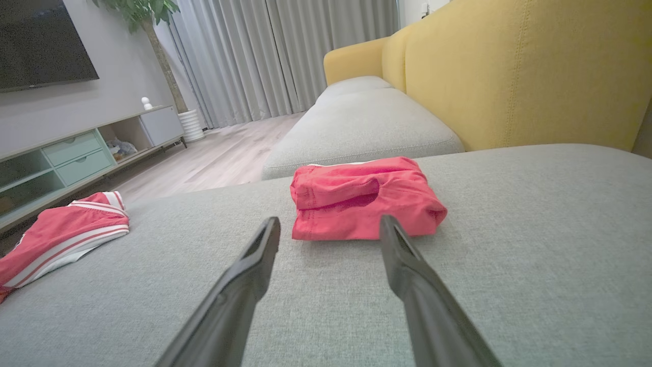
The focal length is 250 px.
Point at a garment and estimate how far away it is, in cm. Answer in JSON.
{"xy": [345, 194], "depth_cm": 23.7}
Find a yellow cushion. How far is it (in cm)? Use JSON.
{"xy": [528, 69], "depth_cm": 46.5}
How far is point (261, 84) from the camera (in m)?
3.535
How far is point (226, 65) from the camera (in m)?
3.453
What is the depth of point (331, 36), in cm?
318.8
